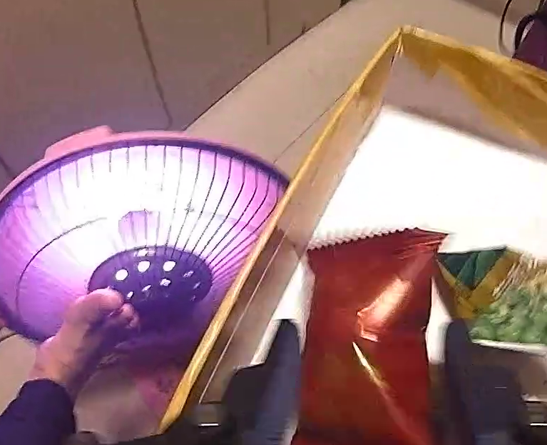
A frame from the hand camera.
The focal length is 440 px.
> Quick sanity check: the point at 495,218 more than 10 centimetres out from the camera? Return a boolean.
true
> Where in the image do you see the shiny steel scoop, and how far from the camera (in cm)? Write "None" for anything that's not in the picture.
None
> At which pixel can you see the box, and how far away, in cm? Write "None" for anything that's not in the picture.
350,120, 15 centimetres
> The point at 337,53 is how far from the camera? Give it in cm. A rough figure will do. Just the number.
126
